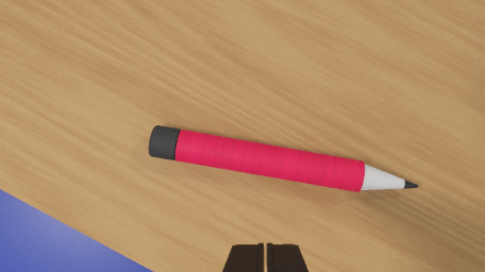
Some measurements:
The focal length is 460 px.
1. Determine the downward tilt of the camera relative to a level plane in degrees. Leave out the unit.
88
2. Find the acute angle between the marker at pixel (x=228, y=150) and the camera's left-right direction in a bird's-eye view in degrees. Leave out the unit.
10
